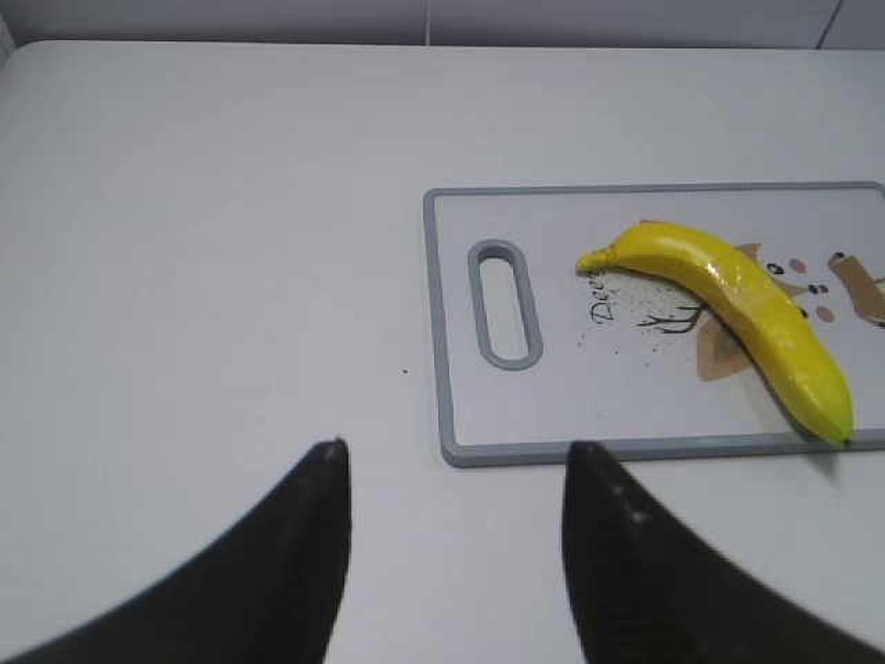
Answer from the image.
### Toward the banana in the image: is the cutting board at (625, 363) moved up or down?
up

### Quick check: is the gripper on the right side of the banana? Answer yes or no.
no

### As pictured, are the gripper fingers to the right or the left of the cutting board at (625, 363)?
left

